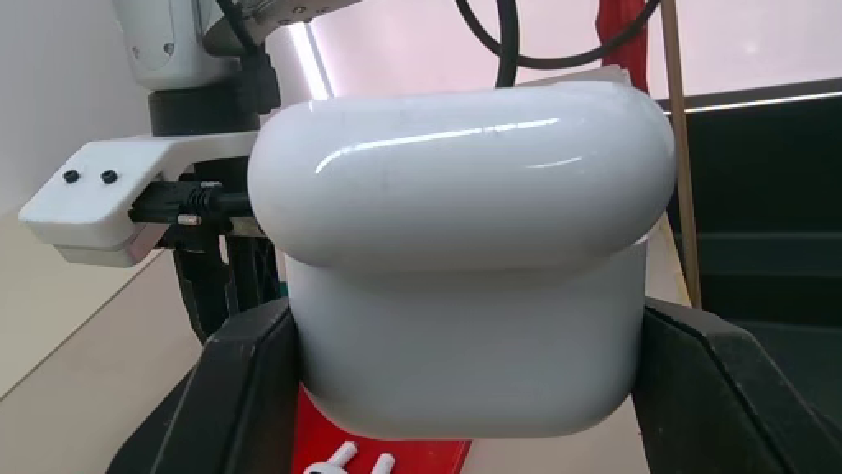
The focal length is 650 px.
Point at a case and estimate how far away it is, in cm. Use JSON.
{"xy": [458, 249], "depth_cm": 7.7}
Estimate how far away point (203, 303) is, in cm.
27.3
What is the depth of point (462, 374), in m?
0.090
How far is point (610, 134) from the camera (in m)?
0.071
